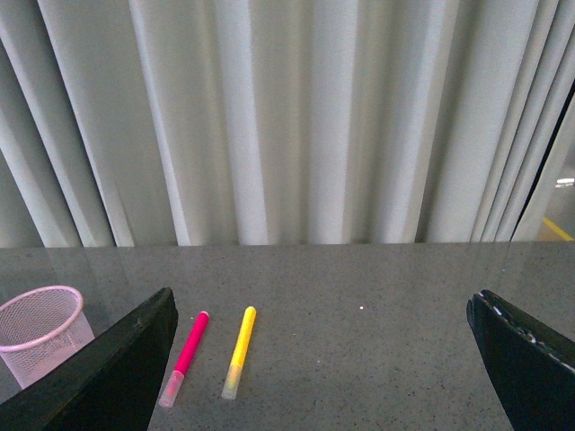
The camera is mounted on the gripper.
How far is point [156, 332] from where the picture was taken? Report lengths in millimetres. Approx. 87 mm
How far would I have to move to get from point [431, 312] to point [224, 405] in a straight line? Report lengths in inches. Approx. 11.8 in
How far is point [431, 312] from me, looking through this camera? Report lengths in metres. Approx. 0.495 m
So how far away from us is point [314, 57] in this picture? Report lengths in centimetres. Approx. 53.3 cm
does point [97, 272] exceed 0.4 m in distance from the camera Yep
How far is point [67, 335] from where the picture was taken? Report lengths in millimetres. Approx. 357 mm
